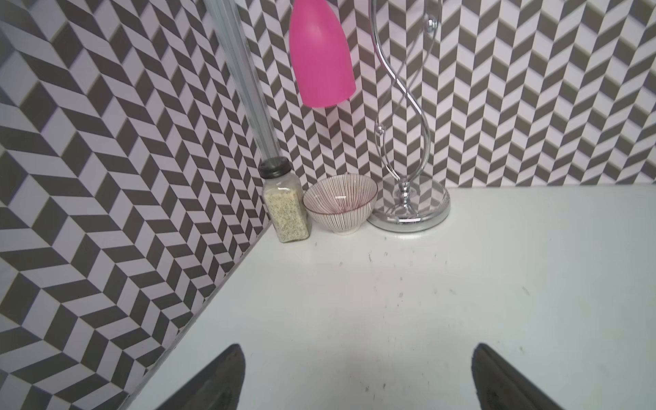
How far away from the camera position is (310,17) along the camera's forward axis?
0.316 m

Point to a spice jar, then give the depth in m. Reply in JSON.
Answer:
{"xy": [285, 209], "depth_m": 0.347}

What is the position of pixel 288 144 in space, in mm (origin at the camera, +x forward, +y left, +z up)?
(513, 78, 118)

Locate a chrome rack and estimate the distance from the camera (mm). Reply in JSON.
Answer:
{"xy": [409, 209], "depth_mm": 342}

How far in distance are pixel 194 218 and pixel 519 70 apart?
0.527m

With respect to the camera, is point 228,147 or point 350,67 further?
point 228,147

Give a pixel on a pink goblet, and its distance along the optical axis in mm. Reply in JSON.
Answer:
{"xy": [321, 56], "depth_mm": 324}

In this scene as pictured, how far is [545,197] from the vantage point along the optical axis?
0.329 meters

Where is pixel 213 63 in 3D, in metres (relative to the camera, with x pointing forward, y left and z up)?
(0.418, 0.183, 0.215)

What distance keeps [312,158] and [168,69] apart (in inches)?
10.05

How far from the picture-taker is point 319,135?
481mm

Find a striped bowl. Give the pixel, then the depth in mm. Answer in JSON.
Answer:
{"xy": [340, 202], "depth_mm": 401}

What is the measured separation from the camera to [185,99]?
0.366 meters

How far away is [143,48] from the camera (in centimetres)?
31.9

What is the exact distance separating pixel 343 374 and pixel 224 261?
0.297 metres

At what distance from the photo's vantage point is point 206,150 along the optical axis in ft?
1.304

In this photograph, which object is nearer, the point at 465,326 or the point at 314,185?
the point at 465,326

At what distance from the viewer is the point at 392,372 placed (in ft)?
0.617

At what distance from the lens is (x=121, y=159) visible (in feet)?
0.959

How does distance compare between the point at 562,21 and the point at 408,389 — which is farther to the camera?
the point at 562,21

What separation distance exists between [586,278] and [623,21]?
313mm
